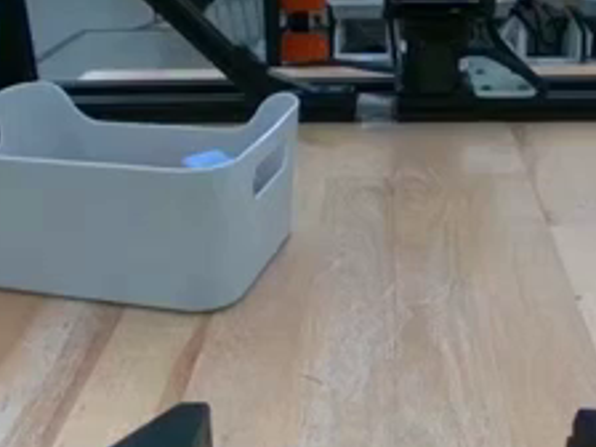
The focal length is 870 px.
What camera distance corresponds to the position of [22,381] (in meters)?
0.399

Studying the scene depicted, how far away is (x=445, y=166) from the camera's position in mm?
661

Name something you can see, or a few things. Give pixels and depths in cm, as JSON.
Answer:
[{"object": "tray", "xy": [113, 200], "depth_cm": 43.9}]

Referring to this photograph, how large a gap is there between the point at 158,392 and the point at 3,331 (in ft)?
0.355

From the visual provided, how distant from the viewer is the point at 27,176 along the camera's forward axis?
1.449 feet

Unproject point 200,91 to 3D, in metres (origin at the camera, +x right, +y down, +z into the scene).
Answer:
(-0.093, -0.125, 0.842)

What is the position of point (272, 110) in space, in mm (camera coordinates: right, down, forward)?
(-16, -70, 554)

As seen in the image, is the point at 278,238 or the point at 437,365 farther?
the point at 278,238

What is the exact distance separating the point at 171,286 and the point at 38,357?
78 millimetres

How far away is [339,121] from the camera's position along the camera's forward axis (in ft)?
2.578

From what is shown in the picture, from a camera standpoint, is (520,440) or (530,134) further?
(530,134)

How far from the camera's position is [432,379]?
0.391 m

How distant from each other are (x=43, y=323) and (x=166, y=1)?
40.9cm

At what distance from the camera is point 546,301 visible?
1.494ft

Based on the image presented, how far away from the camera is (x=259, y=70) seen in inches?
31.55

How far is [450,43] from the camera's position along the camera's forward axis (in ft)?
2.381

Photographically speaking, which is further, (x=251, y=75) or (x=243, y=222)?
(x=251, y=75)

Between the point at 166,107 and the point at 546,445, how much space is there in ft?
1.807
